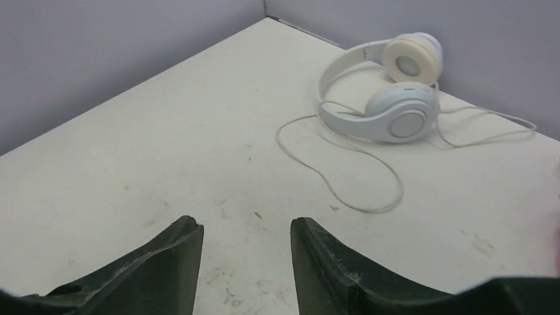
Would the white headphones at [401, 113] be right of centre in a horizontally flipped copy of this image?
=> No.
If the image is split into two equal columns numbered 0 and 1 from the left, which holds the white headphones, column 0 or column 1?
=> Column 1.
